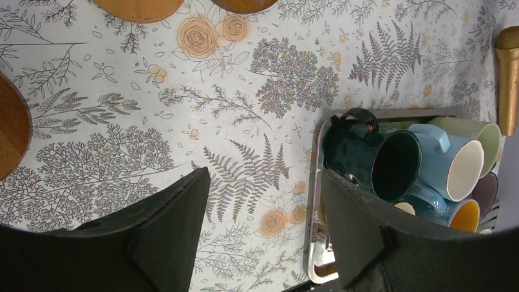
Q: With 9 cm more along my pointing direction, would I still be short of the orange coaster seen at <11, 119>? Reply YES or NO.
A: NO
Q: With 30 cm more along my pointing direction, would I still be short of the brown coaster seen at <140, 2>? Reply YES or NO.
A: NO
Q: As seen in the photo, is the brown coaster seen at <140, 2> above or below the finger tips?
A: above
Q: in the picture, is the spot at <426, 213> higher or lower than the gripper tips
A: lower
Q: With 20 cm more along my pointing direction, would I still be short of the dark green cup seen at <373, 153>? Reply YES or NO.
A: NO
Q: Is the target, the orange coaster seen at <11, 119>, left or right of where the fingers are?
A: left
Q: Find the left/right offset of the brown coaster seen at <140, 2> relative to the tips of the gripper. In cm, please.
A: 10.5 to the left
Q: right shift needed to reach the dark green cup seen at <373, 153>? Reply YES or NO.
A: YES
